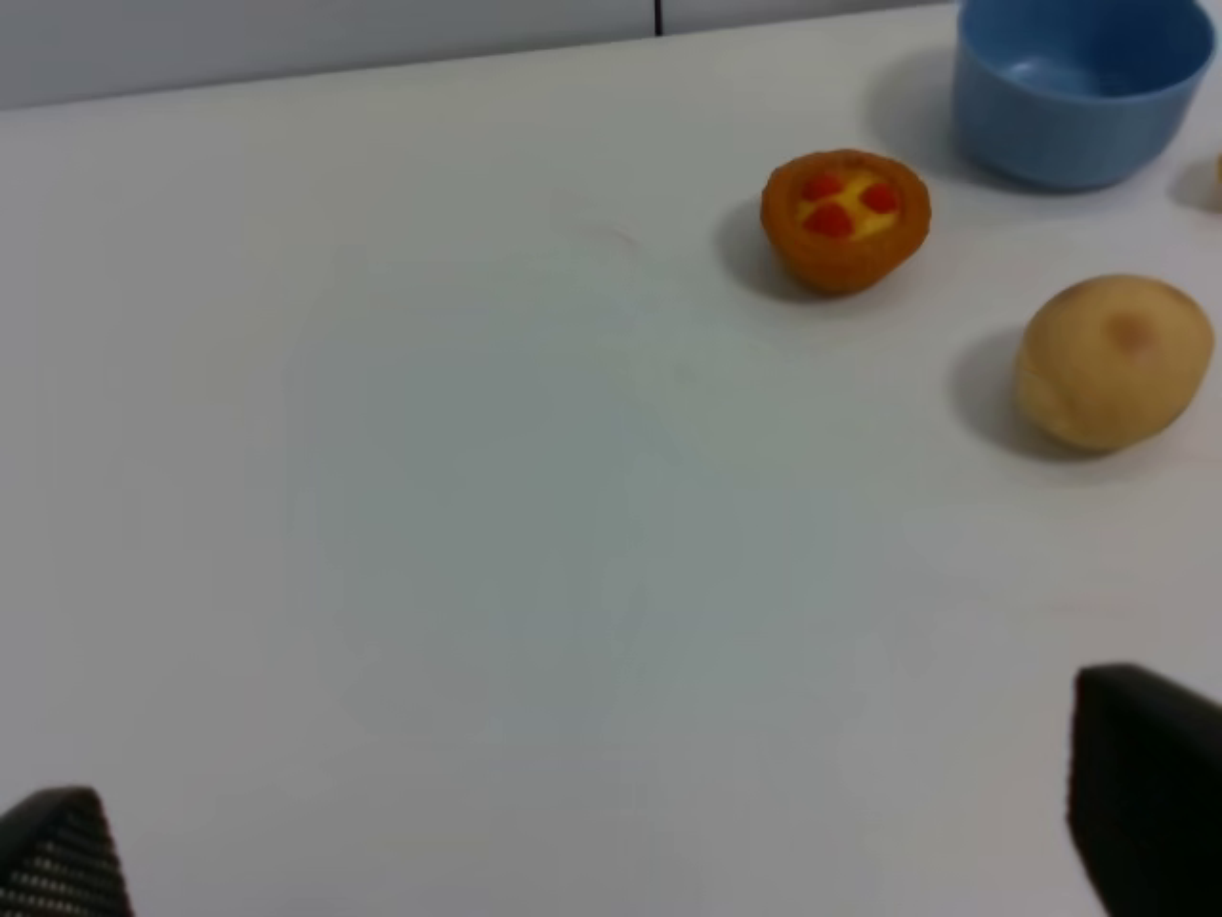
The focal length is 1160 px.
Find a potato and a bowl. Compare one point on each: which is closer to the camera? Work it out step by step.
Potato: pixel (1114, 358), depth ≈ 42.6 cm
Bowl: pixel (1096, 71), depth ≈ 57.9 cm
Depths: 42.6 < 57.9
Closer to the camera: potato
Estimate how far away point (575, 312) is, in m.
0.53
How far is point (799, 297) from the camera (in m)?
0.53
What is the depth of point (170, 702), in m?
0.41
